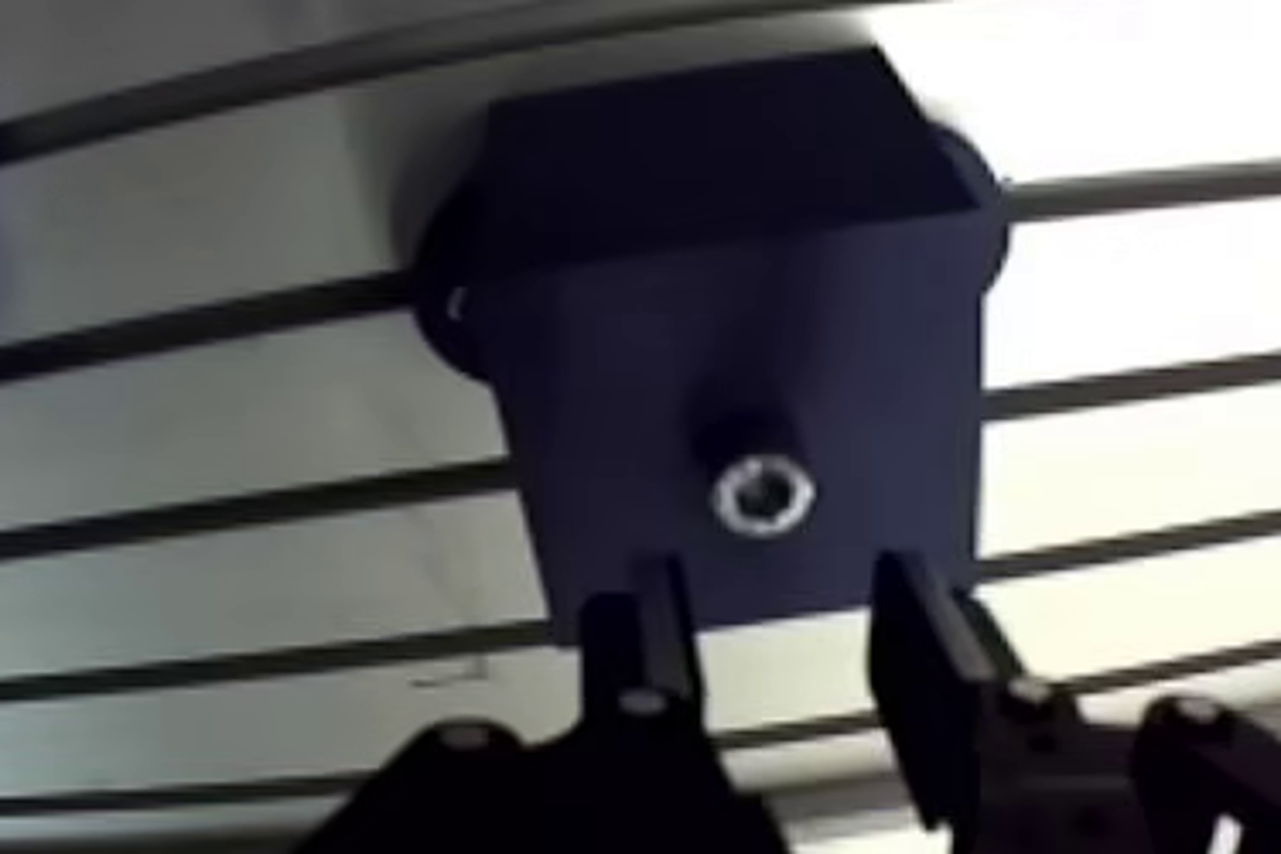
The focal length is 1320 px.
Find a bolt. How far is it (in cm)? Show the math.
Position in the image: (760, 497)
Endpoints: (712, 497), (814, 497)
Span in pixels = 814 − 712 = 102 px
Actual span ≈ 1.6 cm
Distance from the camera = focal length × actual span ÷ span in pixels = 1320 × 1.6 ÷ 102 = 20.7 cm
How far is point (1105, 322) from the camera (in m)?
0.27
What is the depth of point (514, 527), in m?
0.30
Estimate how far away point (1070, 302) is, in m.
0.27
